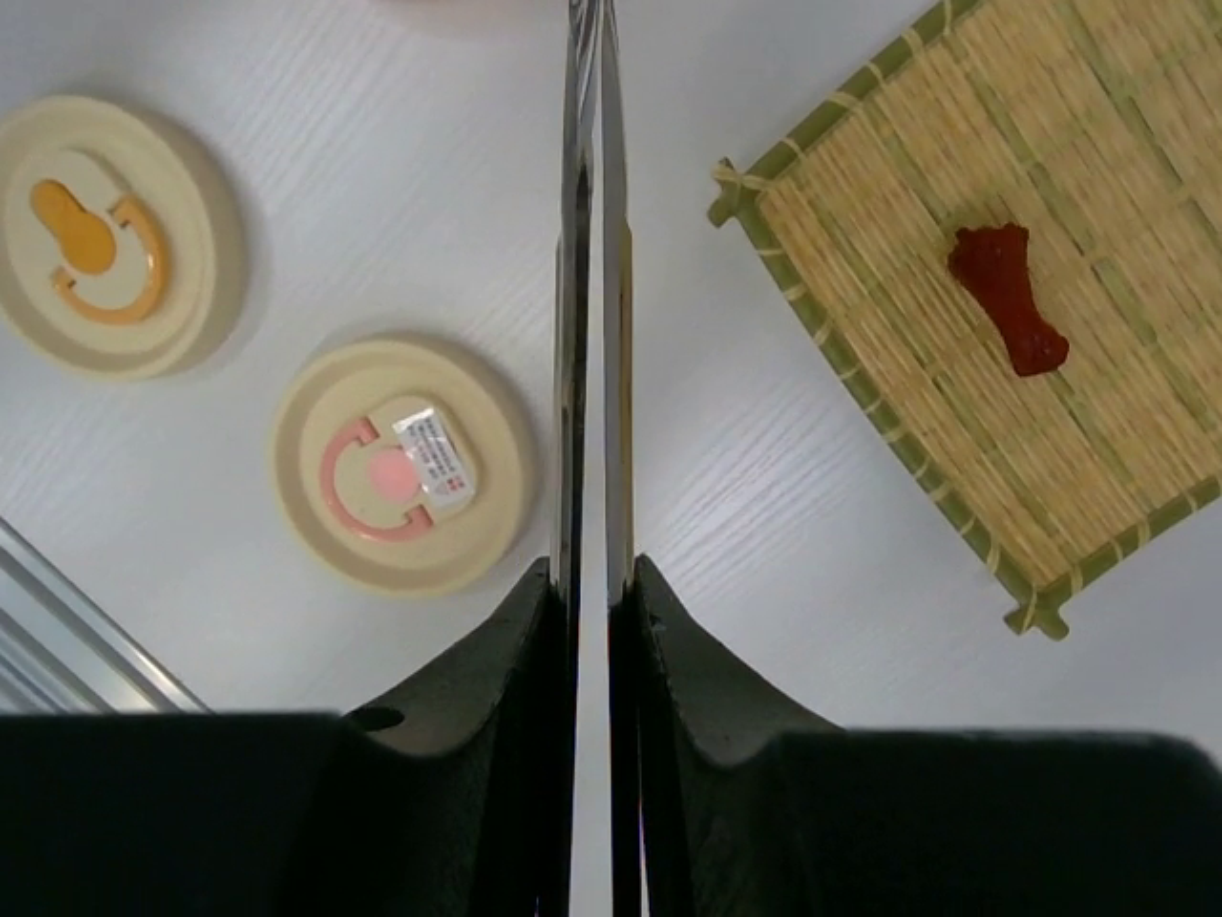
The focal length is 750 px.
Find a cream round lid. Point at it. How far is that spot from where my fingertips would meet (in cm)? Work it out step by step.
Where the fingertips would meet: at (592, 566), depth ≈ 14.9 cm
Cream round lid: at (121, 239), depth ≈ 30.5 cm
Ahead = object depth - fingertip depth = 30.5 - 14.9 = 15.6 cm
Right of the fingertips ≈ -19.8 cm
Down from the fingertips ≈ -11.3 cm
Total distance = sqrt(ahead^2 + right^2 + down^2) = sqrt(15.6^2 + (-19.8)^2 + (-11.3)^2) = 27.6 cm
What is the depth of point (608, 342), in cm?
30.0
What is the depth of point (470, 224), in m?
0.302
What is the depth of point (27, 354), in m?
0.343
